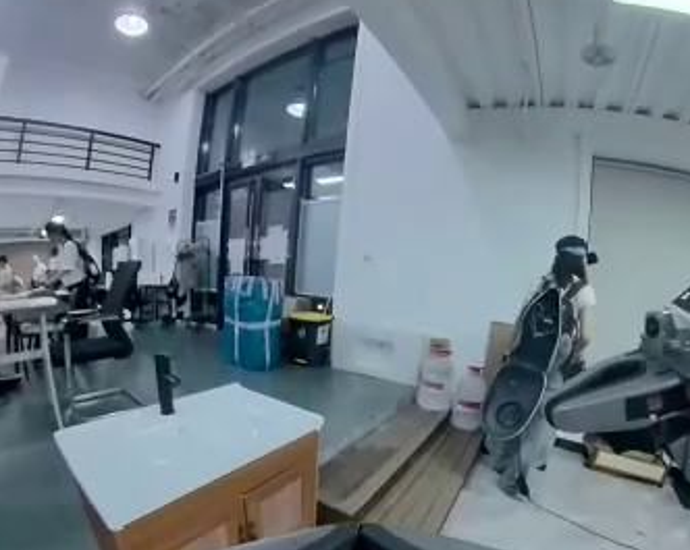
The range from the camera to the spot at column 302, row 260 is 14.2 feet.
The camera is separated from the spot at column 73, row 414 by 5.0 feet.
The spot at column 283, row 237 lies at roughly 14.9 feet from the camera.
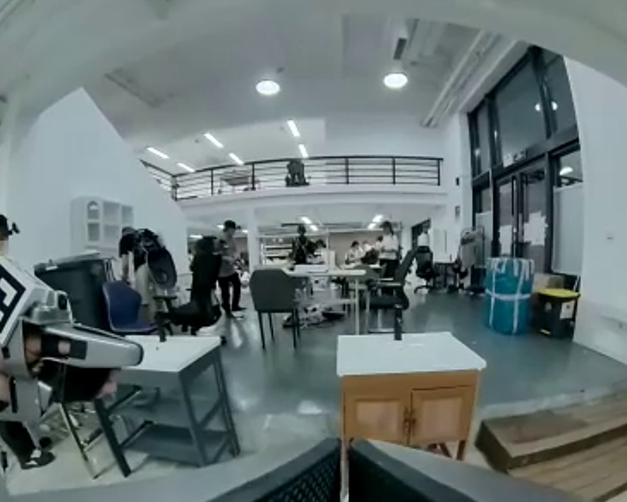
The range from the camera to the railed mezzanine at column 304, row 174 is 23.2 feet.
The camera is separated from the spot at column 164, row 148 by 22.6 feet.
The spot at column 330, row 353 lies at roughly 7.5 feet from the camera.
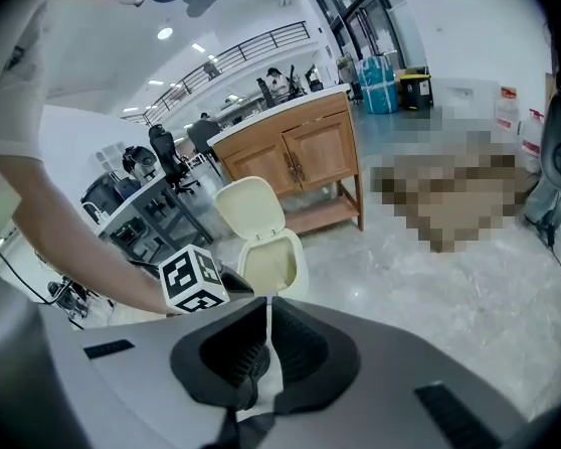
The range from the camera to the spot at column 367, row 113 is 7.2 feet.
The camera is separated from the spot at column 214, row 191 by 5.5 feet.
The spot at column 217, row 245 lies at roughly 4.5 feet from the camera.
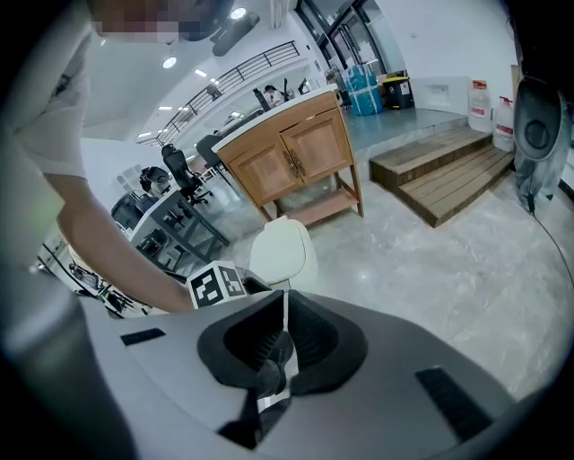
The range from the camera to the bin at column 282, row 253 is 1.4 feet.
The camera is separated from the spot at column 200, row 134 by 15.6 feet.
The spot at column 235, row 110 lies at roughly 14.5 feet from the camera.
